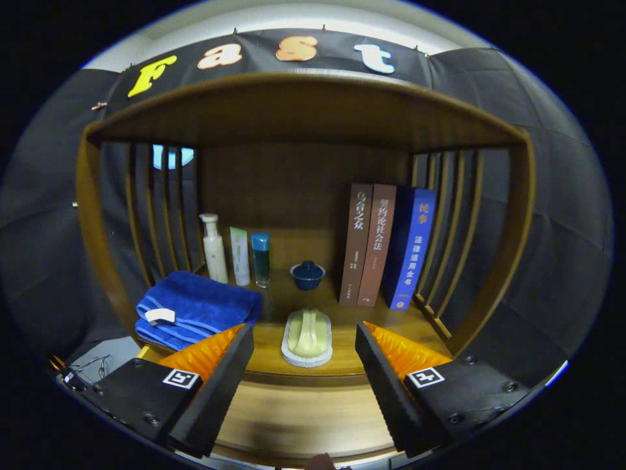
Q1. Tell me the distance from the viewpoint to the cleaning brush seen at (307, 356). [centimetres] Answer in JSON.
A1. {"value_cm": 24}

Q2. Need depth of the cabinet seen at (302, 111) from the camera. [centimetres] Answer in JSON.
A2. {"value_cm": 23}

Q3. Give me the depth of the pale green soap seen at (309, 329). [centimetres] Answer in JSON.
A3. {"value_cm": 27}

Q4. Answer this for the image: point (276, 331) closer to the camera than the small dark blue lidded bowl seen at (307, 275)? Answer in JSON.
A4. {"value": true}

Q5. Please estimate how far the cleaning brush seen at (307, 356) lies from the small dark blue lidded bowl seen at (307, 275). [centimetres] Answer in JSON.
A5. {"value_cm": 22}

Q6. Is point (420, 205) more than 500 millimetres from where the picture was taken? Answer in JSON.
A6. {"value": false}

